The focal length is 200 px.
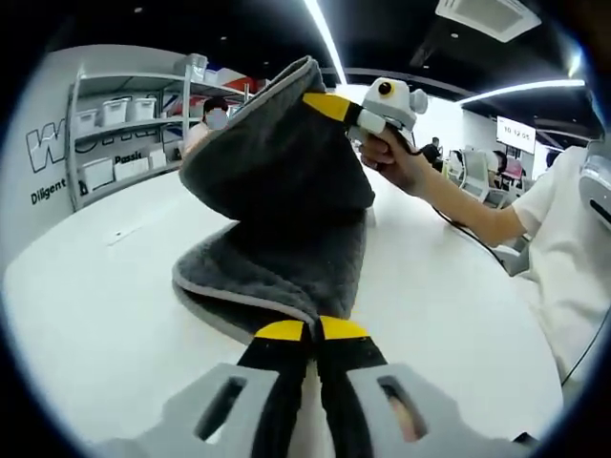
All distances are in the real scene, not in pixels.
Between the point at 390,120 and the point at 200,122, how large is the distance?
168.7cm

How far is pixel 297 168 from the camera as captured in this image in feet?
0.682

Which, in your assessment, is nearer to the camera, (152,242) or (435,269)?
(435,269)

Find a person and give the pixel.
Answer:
(214, 114)

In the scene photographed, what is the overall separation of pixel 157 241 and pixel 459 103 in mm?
7256

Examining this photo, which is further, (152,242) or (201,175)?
(152,242)

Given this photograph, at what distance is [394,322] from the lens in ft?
0.429

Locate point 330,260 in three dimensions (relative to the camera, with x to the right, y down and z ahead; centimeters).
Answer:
(2.0, 2.9, 18.5)

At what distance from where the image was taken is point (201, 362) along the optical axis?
0.093 m

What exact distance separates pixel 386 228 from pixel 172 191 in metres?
0.568

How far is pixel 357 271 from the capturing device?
0.596 ft

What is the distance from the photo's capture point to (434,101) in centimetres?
434.5

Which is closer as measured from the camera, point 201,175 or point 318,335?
point 318,335

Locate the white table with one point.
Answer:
[105, 296]

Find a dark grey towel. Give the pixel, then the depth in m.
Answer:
[283, 205], 0.229 m

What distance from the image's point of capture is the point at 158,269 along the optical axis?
0.569 feet

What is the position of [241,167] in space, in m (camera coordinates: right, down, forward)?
(-0.061, -0.055, 0.169)

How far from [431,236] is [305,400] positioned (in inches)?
10.67

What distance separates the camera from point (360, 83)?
4797mm

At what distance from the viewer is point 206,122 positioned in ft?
4.364
